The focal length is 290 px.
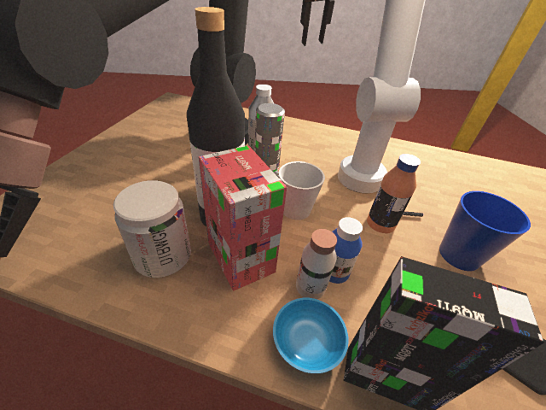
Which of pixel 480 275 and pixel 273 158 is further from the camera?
pixel 273 158

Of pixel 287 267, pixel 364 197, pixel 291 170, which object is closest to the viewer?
pixel 287 267

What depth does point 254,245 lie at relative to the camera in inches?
14.13

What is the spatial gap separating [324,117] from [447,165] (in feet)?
6.05

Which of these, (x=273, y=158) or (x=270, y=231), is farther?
(x=273, y=158)

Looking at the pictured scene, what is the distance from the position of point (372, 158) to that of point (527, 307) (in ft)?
1.23

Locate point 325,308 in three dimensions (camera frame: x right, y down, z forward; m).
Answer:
(0.066, 0.131, 0.370)

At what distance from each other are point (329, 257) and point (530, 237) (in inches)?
16.89

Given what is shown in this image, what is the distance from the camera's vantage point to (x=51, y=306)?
1.206 ft

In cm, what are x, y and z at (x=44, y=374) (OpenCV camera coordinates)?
(-71.0, 52.7, 90.9)

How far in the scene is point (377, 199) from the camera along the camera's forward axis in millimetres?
482

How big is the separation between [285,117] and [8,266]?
2.161 ft

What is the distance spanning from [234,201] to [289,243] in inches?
7.81

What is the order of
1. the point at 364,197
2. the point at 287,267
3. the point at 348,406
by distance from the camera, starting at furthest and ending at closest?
the point at 364,197 → the point at 287,267 → the point at 348,406

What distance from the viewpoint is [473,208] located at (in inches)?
18.09

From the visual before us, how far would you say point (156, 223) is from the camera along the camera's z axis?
1.125 ft

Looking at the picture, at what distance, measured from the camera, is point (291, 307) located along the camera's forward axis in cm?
36.9

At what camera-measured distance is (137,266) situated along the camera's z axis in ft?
1.29

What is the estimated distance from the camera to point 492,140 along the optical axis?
2.32 m

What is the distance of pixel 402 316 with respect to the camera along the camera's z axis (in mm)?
222

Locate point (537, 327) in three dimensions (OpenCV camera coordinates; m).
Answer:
(0.179, 0.083, 0.198)

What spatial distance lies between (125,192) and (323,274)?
0.873ft
